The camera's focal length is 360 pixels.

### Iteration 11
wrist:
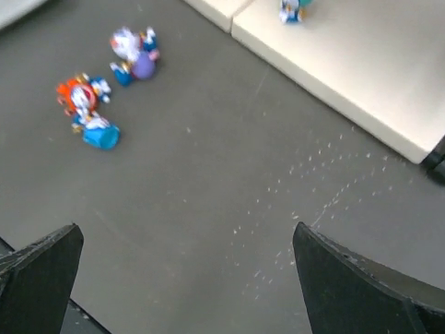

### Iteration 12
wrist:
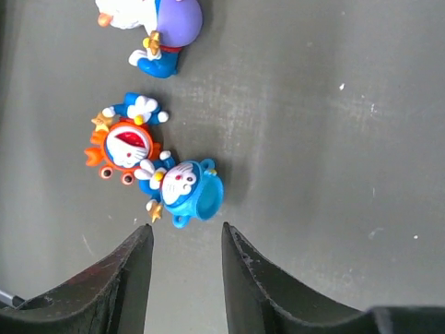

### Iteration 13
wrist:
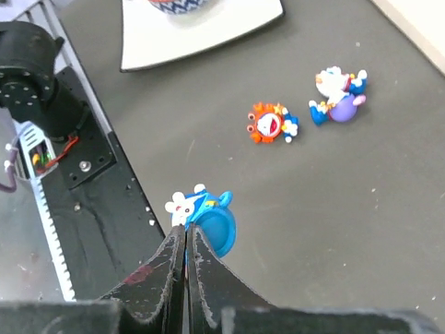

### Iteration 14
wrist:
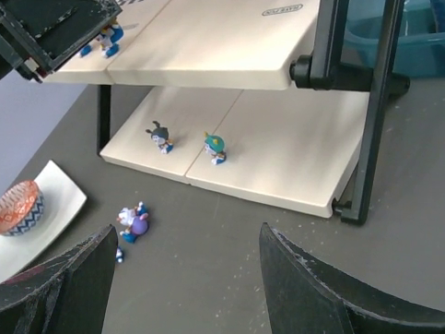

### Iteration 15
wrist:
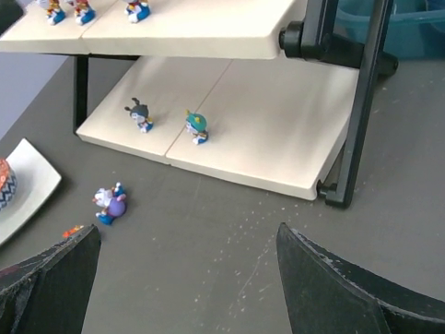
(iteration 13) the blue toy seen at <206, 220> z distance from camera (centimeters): 15.0
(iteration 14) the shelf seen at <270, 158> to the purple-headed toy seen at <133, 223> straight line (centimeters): 22.5
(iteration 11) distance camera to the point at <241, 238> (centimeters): 32.7
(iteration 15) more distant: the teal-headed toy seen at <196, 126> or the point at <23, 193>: point at <23, 193>
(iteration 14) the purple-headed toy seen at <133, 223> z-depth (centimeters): 53.7
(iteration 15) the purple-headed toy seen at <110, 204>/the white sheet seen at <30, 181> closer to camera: purple-headed toy
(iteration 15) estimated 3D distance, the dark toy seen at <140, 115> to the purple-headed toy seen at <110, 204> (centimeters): 14.8
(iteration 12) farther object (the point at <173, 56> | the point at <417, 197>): point at <173, 56>
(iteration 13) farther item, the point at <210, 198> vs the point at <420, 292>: point at <420, 292>
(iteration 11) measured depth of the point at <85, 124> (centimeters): 34.5
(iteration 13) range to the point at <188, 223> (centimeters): 14.9
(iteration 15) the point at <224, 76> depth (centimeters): 60.4
